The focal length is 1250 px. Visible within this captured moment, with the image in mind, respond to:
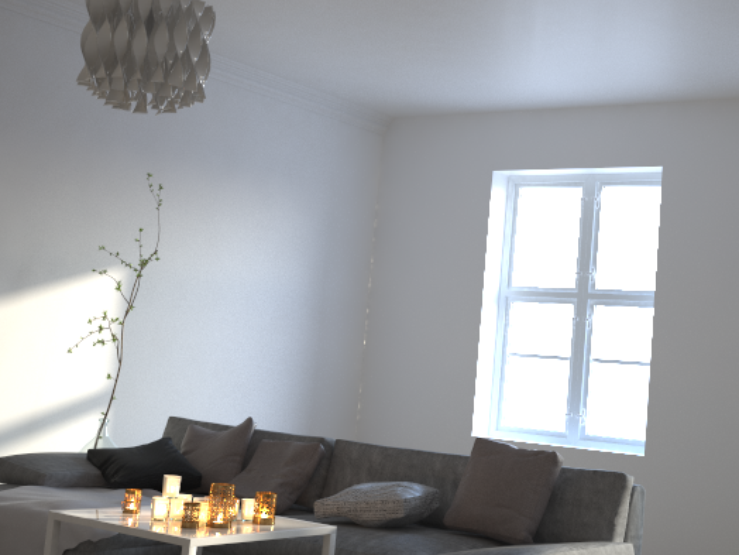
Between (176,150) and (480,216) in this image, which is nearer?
(176,150)

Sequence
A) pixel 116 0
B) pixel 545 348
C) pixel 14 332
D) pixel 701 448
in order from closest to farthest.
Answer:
pixel 116 0 → pixel 14 332 → pixel 701 448 → pixel 545 348

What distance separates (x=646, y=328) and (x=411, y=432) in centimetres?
173

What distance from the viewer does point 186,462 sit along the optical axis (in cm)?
577

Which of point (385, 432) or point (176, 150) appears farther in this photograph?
point (385, 432)

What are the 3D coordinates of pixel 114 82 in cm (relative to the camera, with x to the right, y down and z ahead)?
(-68, -52, 338)

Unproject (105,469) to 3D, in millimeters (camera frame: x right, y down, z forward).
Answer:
(-1166, 847, 5683)

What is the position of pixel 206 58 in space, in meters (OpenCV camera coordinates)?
(-0.45, -0.60, 3.46)

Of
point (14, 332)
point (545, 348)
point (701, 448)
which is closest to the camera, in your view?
point (14, 332)

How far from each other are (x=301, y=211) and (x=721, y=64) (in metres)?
2.89

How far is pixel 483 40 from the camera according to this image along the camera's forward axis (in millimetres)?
6385

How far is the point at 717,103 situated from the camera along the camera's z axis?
23.6ft

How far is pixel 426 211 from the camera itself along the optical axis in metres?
8.39

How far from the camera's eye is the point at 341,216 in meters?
8.36

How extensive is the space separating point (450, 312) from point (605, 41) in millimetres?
2529

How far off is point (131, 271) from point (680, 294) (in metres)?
3.12

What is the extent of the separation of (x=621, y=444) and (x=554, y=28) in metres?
2.77

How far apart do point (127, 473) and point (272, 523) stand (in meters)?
1.37

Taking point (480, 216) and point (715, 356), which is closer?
point (715, 356)

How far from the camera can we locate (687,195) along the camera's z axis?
7235 millimetres

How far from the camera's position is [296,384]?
805 cm

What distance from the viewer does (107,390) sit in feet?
22.5

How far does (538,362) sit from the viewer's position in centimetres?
803
